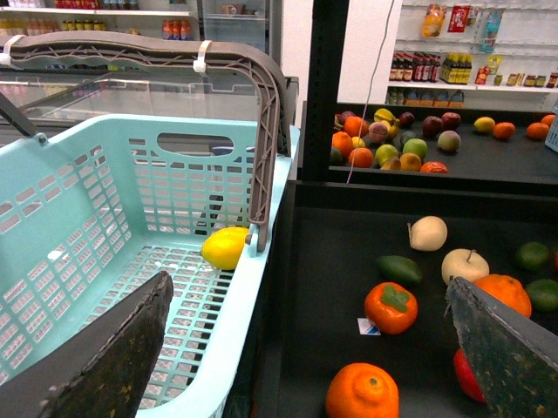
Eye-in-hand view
Q1. The point at (126,355) is how far from the camera? No need to be exact.
A1. About 8 cm

Q2. Give me the direct distance from the light-blue basket seen at (105,218) to the point at (532,290). No need to be exact.
A2. About 75 cm

Q3. Not the pixel distance, the real one: how far is the point at (25,154) from the persimmon seen at (391,306)? No need to be exact.
A3. About 54 cm

Q4. Camera distance of the light-blue basket seen at (105,218)? No need to be exact.
A4. About 46 cm

Q5. Find the distance between the bright-yellow oval lemon seen at (225,247) and the camera. No need to be exact.
A5. About 45 cm

Q6. What's the z-distance of the point at (532,290) from the camera? No need to be exact.
A6. About 66 cm

